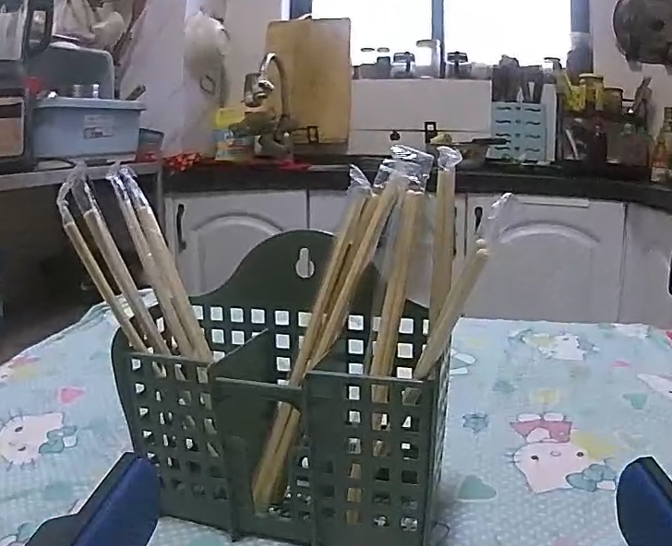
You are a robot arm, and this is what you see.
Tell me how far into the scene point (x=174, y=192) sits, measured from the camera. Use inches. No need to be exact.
62 inches.
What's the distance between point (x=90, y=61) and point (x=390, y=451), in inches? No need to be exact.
That's roughly 61 inches.
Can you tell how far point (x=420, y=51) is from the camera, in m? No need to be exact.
It's roughly 1.91 meters from the lens.
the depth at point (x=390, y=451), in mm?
It's roughly 260 millimeters from the lens.
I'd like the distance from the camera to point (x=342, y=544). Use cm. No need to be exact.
Looks like 28 centimeters.
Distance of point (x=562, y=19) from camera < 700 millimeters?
No.
